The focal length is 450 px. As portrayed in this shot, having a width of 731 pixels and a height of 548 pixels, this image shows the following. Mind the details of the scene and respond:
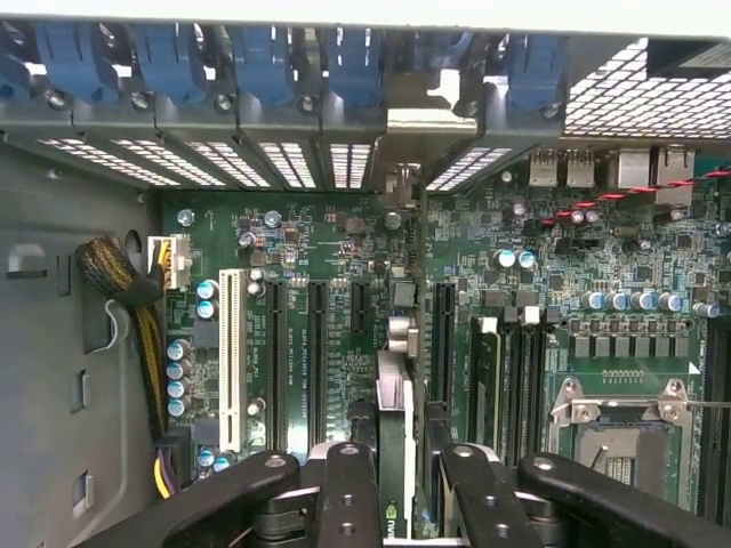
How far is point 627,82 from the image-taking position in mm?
125

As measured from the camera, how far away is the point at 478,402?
217 mm

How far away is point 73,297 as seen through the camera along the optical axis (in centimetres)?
15.7

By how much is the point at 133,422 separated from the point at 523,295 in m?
0.192

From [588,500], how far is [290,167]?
13.1 cm

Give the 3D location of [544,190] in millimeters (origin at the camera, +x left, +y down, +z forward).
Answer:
(-89, -44, 221)

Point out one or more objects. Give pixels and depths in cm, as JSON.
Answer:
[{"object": "motherboard", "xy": [344, 240], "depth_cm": 22.0}, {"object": "gpu", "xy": [394, 424], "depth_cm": 13.3}]

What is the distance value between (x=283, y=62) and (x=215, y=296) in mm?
141

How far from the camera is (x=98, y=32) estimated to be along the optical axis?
0.314ft

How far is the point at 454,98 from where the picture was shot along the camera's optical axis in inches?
4.41

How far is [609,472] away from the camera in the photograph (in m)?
0.228

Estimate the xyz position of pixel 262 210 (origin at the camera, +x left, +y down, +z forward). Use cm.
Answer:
(4.9, -3.3, 21.7)

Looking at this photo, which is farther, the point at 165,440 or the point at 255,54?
the point at 165,440

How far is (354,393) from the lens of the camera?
222 mm

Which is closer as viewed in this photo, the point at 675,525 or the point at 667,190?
the point at 675,525

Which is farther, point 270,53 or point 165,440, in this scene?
point 165,440

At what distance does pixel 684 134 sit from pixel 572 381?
123 mm

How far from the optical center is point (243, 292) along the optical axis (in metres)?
0.212
